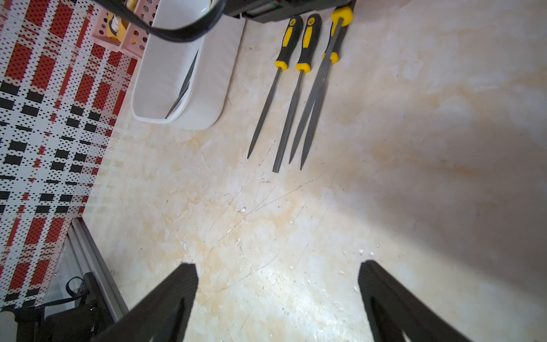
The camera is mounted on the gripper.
**Is the target, the pink basket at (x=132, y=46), left or right of where the fingers are? Reply in plain English.**
Easy: left.

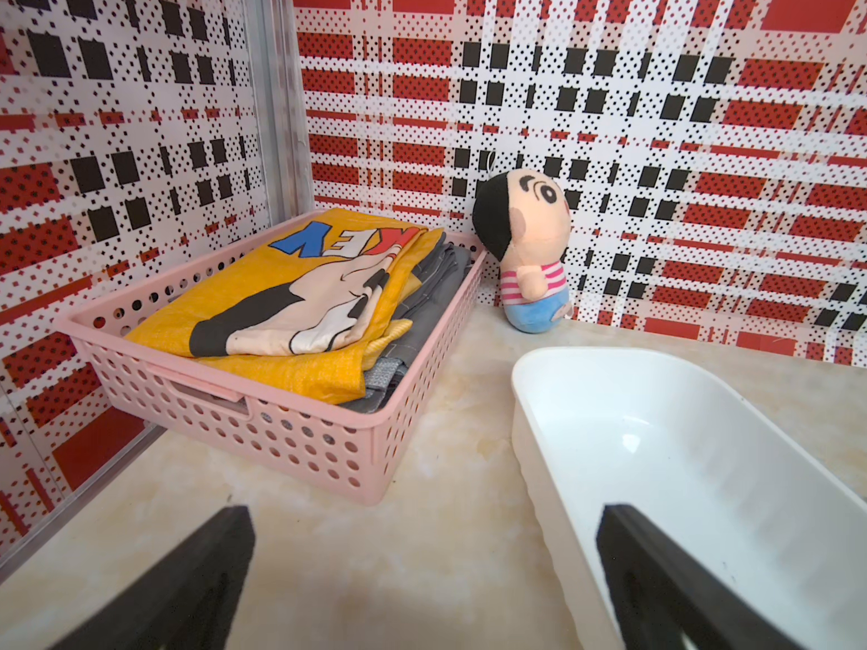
**Is the target, the handle at (x=227, y=394), left or right of where the fingers are? Reply in plain English.**
Easy: left.

